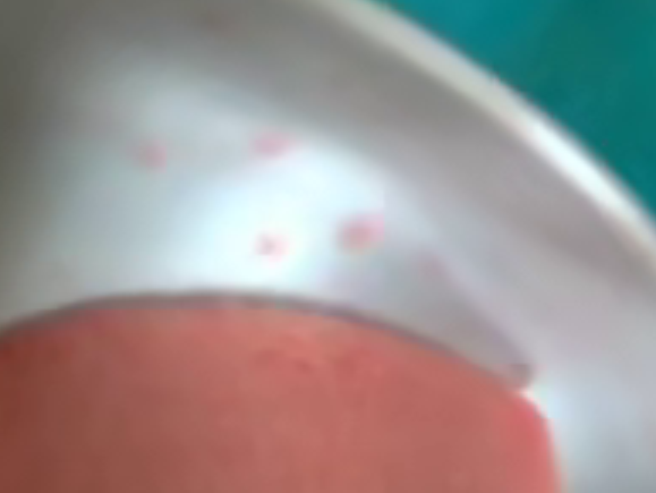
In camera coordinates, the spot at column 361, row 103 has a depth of 7.6 centimetres.
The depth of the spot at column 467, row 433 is 8.2 centimetres.
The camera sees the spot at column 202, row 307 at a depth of 7.6 centimetres.
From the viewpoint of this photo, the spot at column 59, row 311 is 7.4 centimetres away.
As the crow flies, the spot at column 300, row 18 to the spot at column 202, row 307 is 2.0 centimetres.
